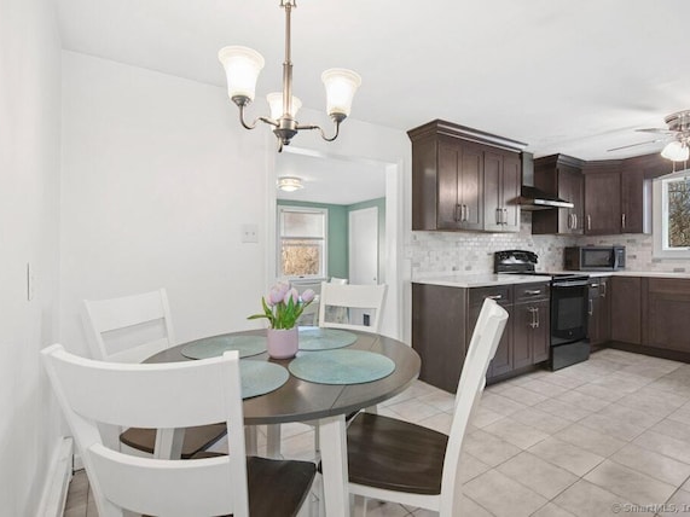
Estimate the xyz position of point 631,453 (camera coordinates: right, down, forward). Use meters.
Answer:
(1.67, 1.14, 2.11)

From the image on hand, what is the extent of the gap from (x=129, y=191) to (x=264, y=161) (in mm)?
866

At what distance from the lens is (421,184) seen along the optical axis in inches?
132

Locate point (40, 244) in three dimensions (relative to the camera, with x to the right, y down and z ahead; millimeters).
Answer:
(-1218, -56, 1489)

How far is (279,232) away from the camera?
22.0ft

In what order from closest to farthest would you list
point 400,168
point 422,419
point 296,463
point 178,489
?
point 178,489 → point 296,463 → point 422,419 → point 400,168

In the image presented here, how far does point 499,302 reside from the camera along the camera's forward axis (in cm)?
315

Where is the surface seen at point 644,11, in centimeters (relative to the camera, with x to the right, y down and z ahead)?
(141, -116, 170)

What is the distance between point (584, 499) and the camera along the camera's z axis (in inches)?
67.9

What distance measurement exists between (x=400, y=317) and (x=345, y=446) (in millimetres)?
2332

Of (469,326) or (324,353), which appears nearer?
(324,353)

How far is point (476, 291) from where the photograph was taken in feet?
9.87

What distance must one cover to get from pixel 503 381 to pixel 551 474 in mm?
1462

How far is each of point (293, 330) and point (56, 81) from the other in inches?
70.3

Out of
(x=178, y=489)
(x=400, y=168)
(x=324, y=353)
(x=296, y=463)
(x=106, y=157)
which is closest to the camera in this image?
(x=178, y=489)

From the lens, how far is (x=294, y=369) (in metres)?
1.26

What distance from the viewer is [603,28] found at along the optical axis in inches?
72.1

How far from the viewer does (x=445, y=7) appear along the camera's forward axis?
1689mm

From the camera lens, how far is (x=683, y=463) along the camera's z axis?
1997 mm

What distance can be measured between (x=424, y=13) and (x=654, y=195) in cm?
429

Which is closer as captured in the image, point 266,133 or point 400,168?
point 266,133

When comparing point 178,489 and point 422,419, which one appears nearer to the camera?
point 178,489

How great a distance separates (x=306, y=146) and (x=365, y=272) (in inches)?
174
